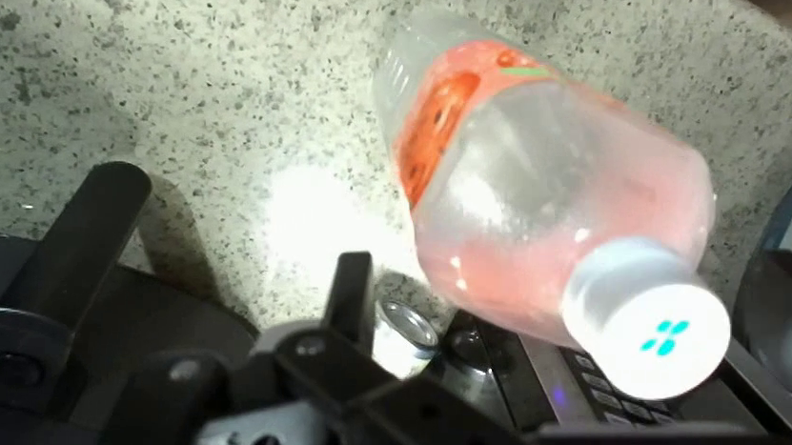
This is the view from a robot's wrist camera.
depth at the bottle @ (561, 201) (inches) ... 7
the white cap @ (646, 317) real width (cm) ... 4
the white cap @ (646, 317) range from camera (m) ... 0.16
